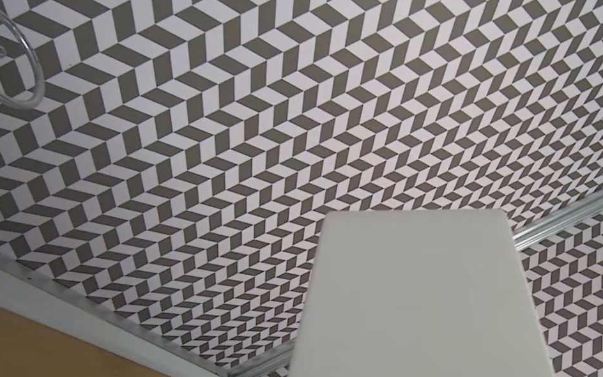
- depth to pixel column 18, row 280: 0.637m
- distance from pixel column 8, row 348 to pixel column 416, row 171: 0.564m
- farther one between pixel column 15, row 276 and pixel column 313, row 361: pixel column 15, row 276
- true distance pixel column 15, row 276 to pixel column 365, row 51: 0.528m
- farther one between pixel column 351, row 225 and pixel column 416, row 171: pixel column 416, row 171
